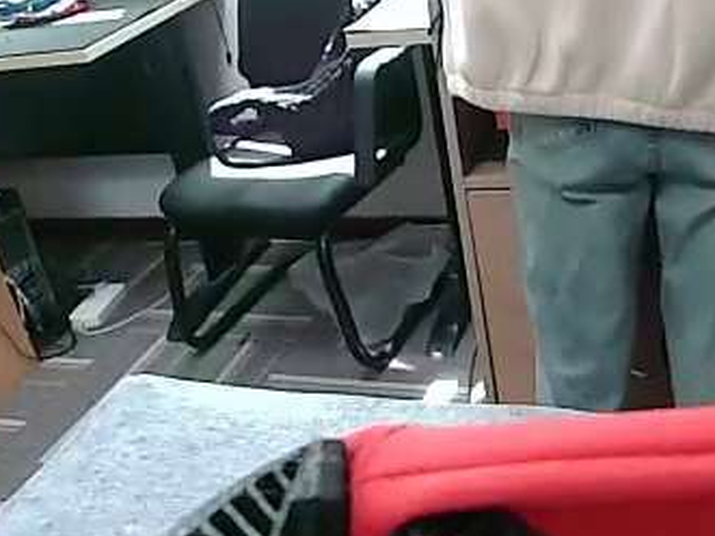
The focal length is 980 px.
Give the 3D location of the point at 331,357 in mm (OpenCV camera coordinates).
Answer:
(-56, 195, 2135)

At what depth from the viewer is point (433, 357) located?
2072 millimetres

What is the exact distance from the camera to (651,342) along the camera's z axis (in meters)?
1.268

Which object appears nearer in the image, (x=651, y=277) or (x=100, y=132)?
(x=651, y=277)

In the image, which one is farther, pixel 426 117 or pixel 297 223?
pixel 426 117

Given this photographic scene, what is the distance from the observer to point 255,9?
218.4cm

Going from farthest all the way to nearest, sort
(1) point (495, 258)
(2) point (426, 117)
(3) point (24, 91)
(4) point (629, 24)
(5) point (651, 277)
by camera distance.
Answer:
(3) point (24, 91)
(2) point (426, 117)
(1) point (495, 258)
(5) point (651, 277)
(4) point (629, 24)

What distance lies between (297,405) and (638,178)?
0.546 metres

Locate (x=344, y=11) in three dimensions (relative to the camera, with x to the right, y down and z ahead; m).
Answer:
(-0.027, -0.542, 2.101)

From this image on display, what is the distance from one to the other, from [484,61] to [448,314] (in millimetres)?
1166

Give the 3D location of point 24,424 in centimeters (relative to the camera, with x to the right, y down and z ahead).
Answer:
(-70.3, 33.2, 211.0)

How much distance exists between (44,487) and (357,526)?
0.606 metres

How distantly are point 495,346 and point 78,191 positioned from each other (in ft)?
5.295

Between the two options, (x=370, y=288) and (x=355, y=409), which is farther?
(x=370, y=288)

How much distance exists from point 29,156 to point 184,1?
2.017 ft

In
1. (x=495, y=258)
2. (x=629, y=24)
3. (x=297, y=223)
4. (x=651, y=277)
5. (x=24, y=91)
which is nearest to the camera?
(x=629, y=24)

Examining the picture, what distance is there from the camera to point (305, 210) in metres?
1.904

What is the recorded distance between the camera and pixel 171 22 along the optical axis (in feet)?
7.486

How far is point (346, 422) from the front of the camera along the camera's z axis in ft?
2.212

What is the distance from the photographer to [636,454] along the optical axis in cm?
11.6

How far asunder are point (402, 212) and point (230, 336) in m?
0.532

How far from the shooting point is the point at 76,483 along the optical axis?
26.44 inches

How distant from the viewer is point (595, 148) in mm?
1048
